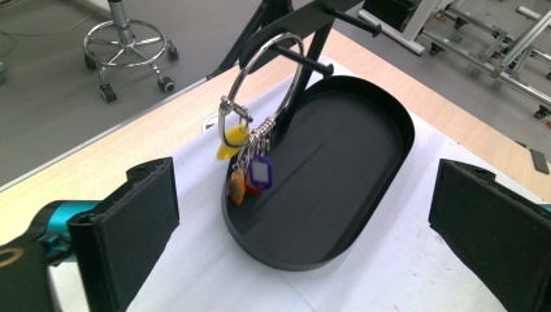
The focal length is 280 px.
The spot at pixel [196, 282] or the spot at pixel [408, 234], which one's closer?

The spot at pixel [196, 282]

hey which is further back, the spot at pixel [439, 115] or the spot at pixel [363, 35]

The spot at pixel [363, 35]

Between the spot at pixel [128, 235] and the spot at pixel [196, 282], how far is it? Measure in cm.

21.1 cm

